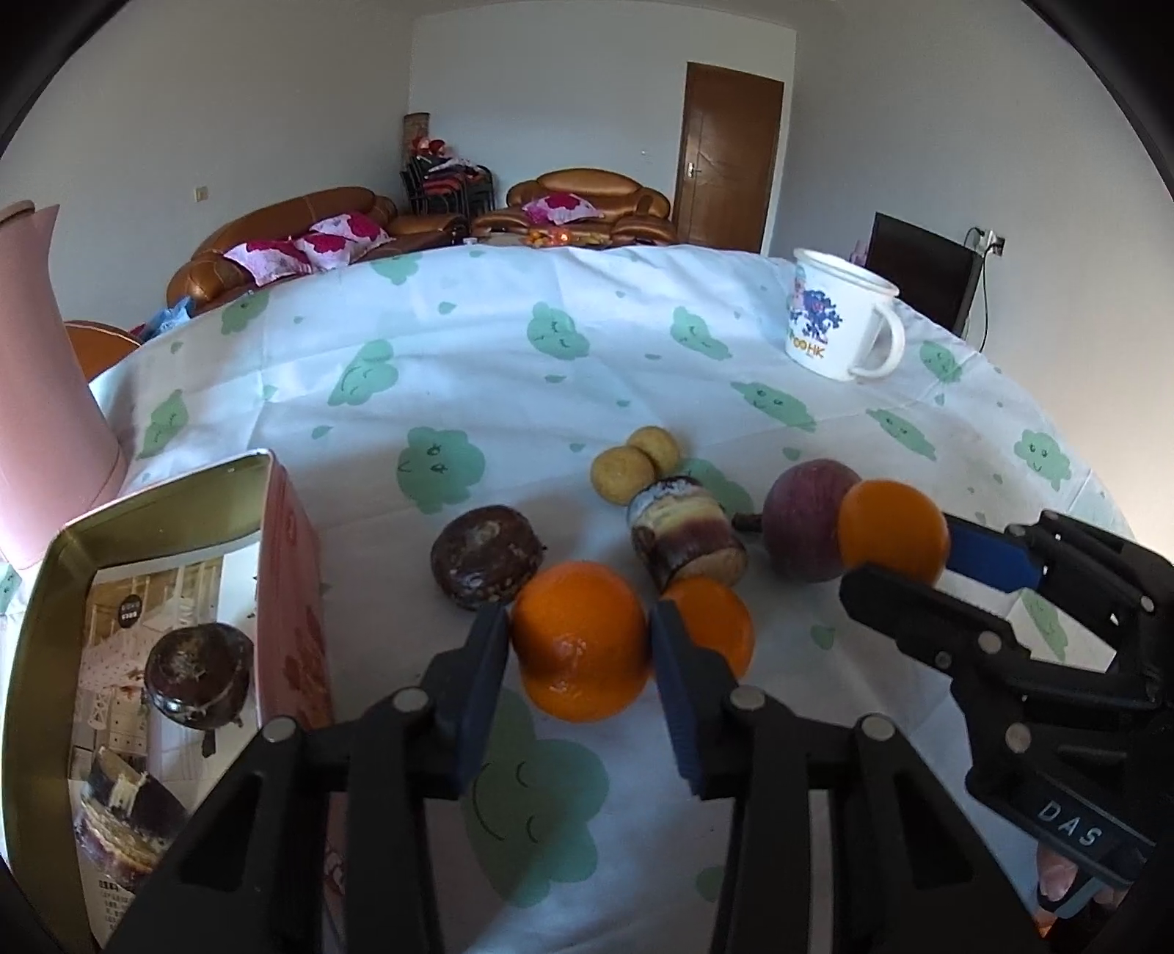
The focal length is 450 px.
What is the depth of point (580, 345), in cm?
32.6
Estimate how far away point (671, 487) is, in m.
0.161
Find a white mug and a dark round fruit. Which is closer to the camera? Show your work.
White mug: at (837, 306), depth: about 28.6 cm
Dark round fruit: at (486, 555), depth: about 14.9 cm
Comparison: 14.9 < 28.6
Closer to the camera: dark round fruit
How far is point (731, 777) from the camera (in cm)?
6.4
